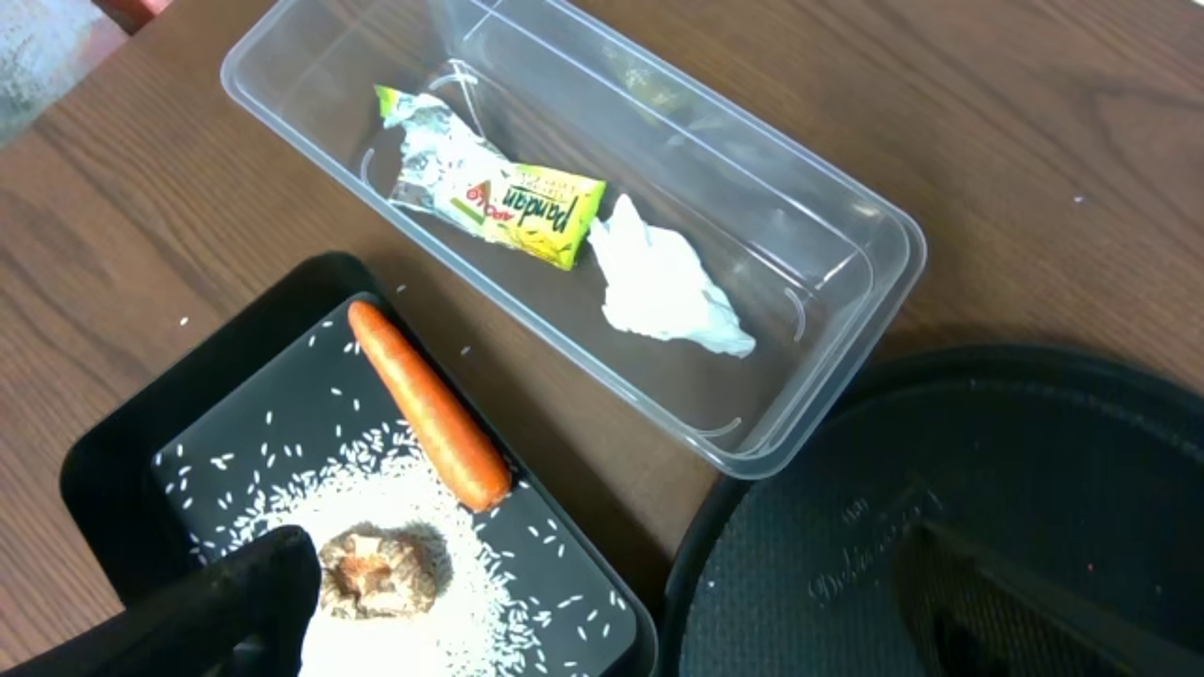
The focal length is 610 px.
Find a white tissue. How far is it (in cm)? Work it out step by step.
Location: (666, 303)
Edges: (614, 326), (701, 263)
Span in the image = sqrt((701 - 614)**2 + (326 - 263)**2) = 107 px
Real span ~ 5.7 cm
Distance from the camera = focal length * real span / span in the image = 610 * 5.7 / 107 = 32.5 cm
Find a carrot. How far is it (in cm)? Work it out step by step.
Location: (465, 459)
Edges: (407, 417), (447, 385)
Span in the image = sqrt((447 - 407)**2 + (417 - 385)**2) = 51 px
Real span ~ 2.6 cm
Distance from the camera = focal length * real span / span in the image = 610 * 2.6 / 51 = 31.1 cm
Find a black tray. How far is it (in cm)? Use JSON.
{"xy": [136, 525], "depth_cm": 32.4}
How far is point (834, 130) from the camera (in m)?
0.37
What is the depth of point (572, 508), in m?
0.32
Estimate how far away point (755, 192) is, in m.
0.34
